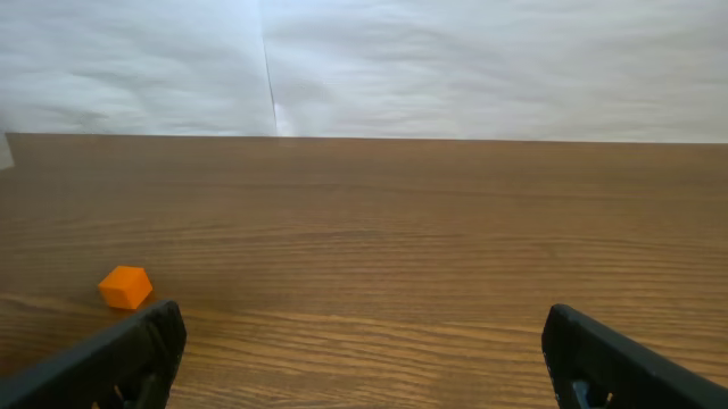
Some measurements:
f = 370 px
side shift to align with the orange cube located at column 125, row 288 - Left by 21.4 centimeters.
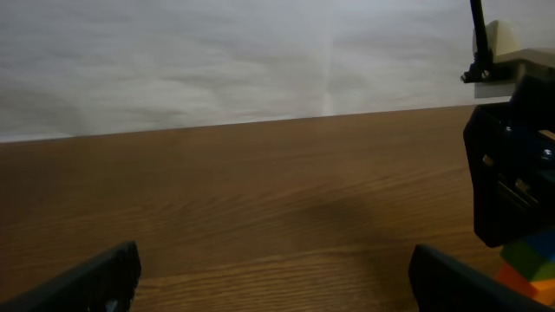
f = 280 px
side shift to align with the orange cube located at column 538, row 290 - Right by 19.7 centimeters.
